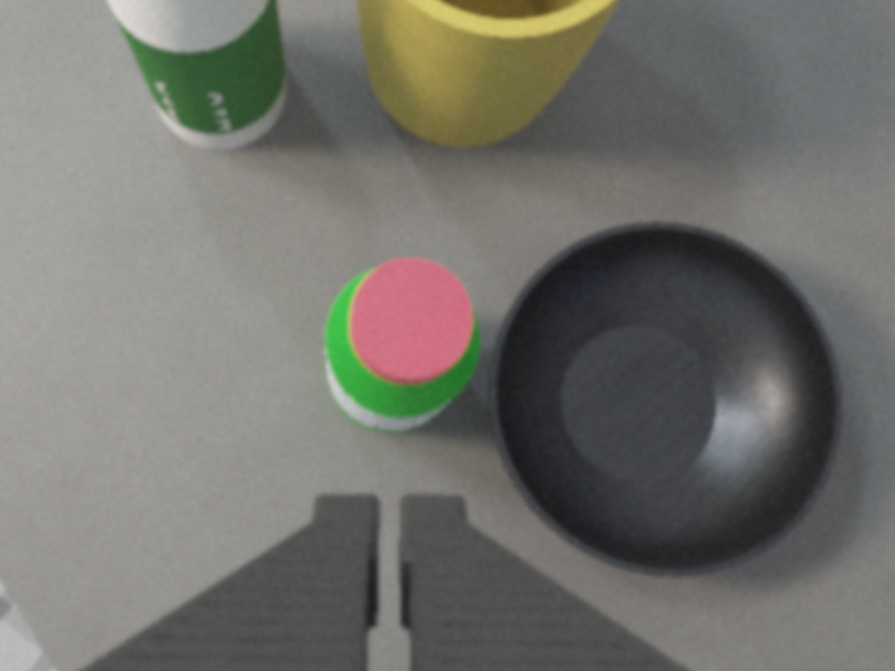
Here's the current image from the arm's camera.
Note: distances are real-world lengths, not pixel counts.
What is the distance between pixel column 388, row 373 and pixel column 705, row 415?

15 cm

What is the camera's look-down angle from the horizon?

79 deg

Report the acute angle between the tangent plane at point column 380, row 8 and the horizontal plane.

89 deg

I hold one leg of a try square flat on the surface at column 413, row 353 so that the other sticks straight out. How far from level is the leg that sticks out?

90 deg

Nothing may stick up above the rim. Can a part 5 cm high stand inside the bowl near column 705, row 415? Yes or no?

no

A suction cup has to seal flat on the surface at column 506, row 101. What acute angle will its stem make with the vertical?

87 deg

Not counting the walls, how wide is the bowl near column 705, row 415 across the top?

11 cm

